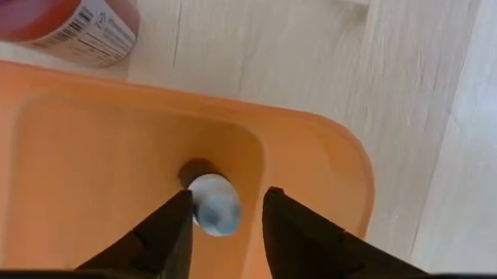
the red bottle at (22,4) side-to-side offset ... 1.7in to the left
